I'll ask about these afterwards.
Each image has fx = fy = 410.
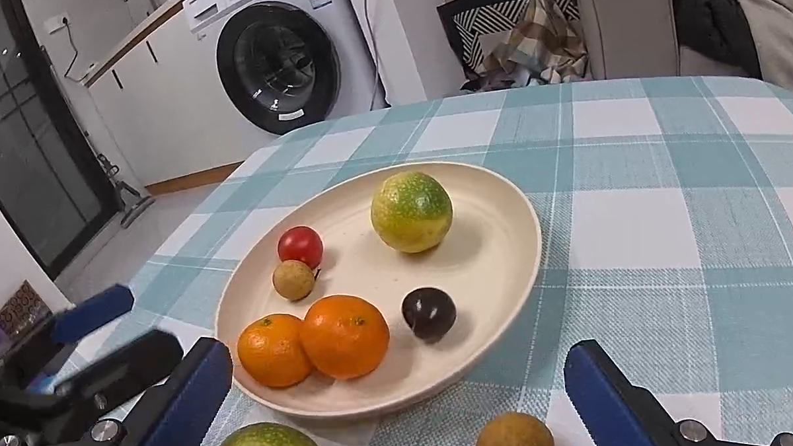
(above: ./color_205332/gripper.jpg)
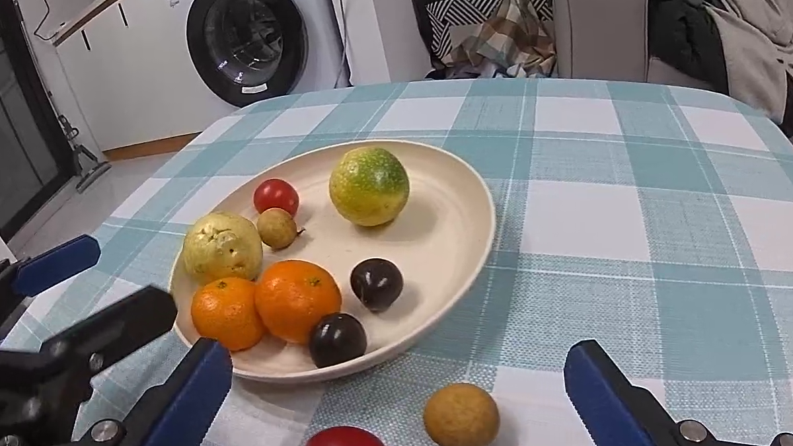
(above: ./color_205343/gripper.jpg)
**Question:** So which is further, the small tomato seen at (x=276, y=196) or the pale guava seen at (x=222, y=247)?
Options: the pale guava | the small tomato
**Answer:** the small tomato

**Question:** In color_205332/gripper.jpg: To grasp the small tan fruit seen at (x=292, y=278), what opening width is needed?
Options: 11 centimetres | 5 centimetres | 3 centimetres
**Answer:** 3 centimetres

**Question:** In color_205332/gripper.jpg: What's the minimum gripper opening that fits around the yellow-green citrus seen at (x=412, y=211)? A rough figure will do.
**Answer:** 5 centimetres

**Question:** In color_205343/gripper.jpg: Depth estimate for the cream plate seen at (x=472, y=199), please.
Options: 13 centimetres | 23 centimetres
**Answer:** 23 centimetres

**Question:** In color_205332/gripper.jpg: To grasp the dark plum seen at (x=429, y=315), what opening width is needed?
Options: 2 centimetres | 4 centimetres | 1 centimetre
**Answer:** 2 centimetres

